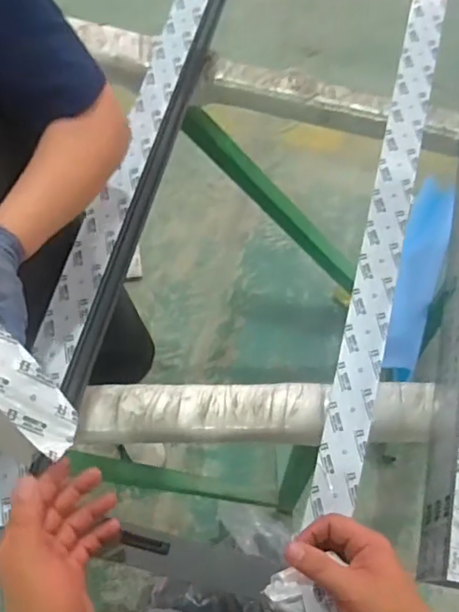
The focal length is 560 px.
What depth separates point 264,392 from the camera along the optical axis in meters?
0.748

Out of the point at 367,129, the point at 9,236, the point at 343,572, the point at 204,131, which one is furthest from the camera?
the point at 204,131

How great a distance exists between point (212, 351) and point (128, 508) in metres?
0.512

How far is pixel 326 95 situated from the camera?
0.975m

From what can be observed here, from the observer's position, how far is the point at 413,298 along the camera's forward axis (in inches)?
60.97

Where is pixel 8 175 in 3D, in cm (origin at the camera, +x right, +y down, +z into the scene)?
(-22.9, -13.0, 62.6)

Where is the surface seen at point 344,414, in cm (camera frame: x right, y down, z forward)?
(12.9, 12.2, 61.0)

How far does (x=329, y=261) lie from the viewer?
1.280 meters

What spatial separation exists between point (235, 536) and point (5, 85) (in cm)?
99.0

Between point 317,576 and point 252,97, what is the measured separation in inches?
31.34

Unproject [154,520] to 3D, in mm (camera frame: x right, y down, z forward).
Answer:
(-199, 566, 1405)

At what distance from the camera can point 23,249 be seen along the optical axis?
57.9 centimetres

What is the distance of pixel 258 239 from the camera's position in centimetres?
182.1

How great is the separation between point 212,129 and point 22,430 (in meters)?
0.814

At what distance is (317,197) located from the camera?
1.998 meters

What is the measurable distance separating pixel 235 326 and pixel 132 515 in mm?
632

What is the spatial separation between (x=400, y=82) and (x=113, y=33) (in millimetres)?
499

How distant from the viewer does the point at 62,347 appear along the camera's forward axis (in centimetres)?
65.7

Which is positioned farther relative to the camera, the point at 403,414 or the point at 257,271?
the point at 257,271

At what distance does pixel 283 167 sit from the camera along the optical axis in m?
1.990

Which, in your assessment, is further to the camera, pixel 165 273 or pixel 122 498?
pixel 165 273

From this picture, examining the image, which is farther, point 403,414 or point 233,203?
point 233,203

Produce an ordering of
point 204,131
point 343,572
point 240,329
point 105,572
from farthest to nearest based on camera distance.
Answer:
1. point 240,329
2. point 105,572
3. point 204,131
4. point 343,572
